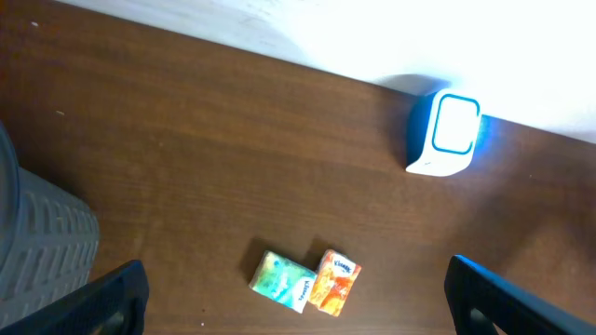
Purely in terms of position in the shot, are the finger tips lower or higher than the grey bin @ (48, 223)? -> Lower.
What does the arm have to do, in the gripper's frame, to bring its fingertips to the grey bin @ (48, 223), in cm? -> 18.4cm left, 6.2cm down and 10.9cm forward.
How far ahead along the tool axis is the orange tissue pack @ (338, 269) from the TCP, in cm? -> 24.1cm.
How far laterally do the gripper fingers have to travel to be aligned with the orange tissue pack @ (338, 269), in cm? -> 5.4cm right.
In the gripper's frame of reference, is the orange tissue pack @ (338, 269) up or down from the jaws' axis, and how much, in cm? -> 23.6cm down.
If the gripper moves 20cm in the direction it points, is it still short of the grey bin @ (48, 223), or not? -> No.
